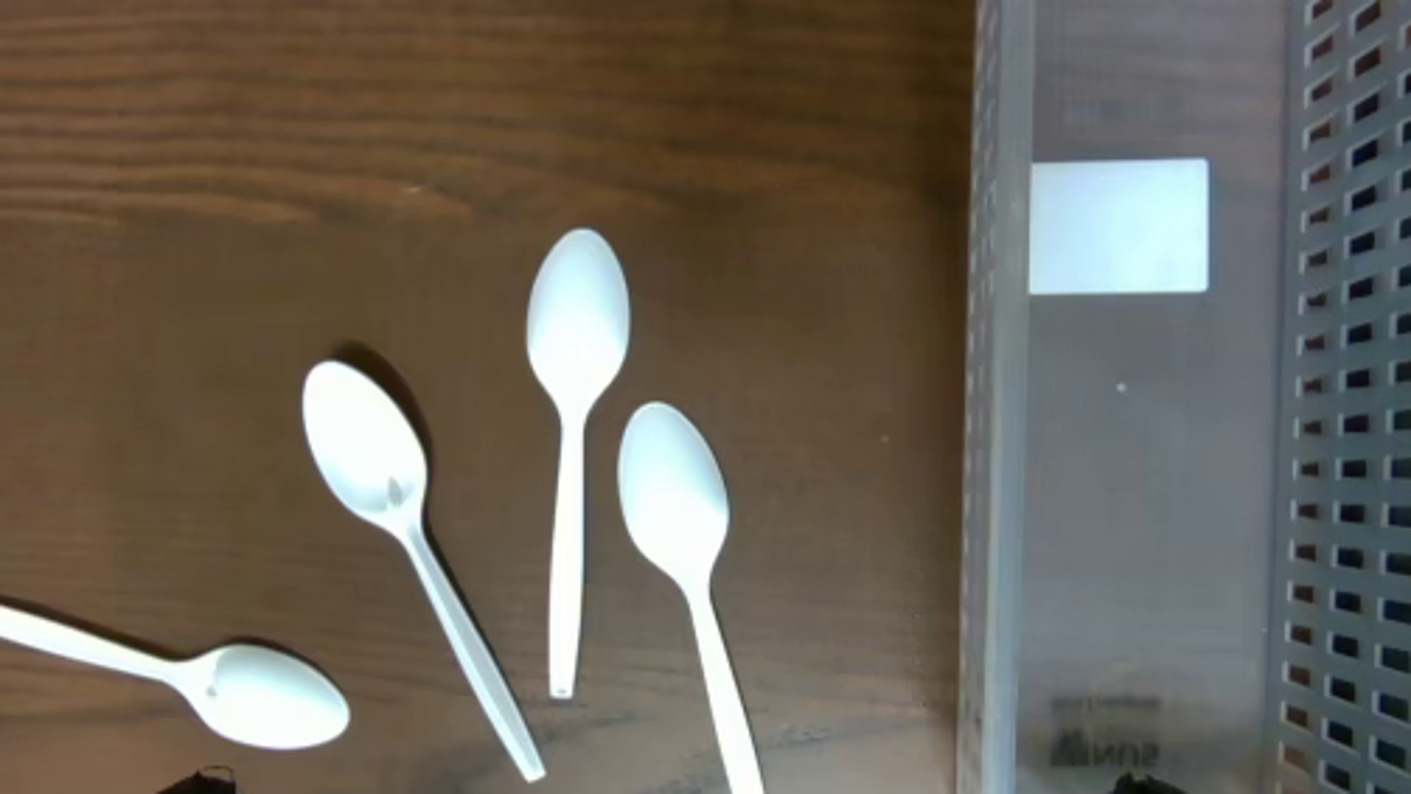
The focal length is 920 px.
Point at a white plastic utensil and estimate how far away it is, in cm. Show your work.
Location: (579, 318)
Edge pixels: (577, 231), (577, 641)
Size in pixels = 641 - 231 = 410 px
True size ≈ 14.8 cm
Distance = focal length * true size / size in pixels = 920 * 14.8 / 410 = 33.2 cm
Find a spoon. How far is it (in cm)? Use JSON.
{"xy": [671, 486], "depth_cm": 32.5}
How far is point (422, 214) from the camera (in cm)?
33.4
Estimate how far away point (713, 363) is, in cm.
32.5
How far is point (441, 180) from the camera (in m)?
0.333
